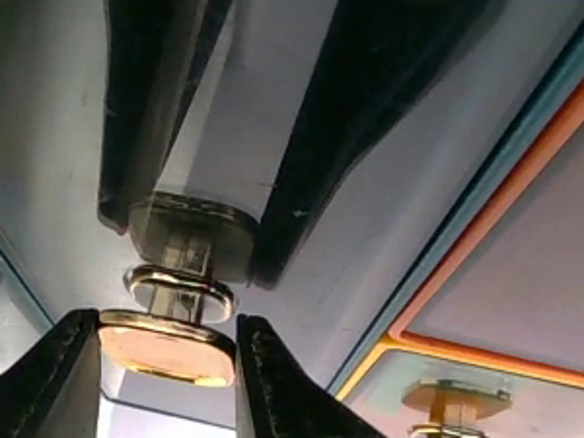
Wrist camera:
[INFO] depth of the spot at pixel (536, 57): 0.071 m.
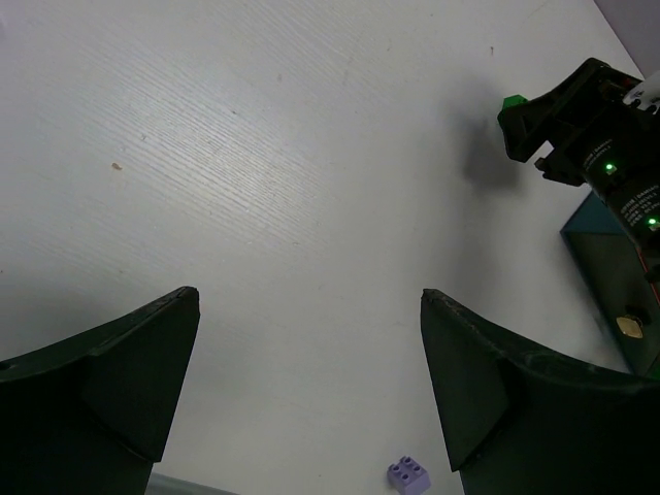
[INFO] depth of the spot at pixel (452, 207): 0.446 m.
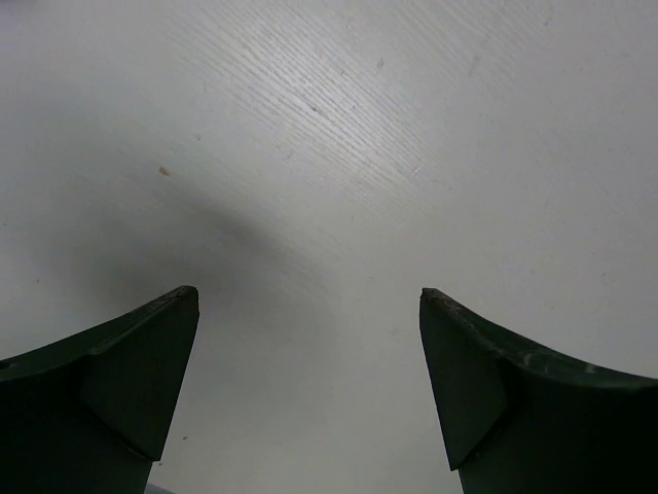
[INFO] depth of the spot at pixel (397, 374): 0.321 m.
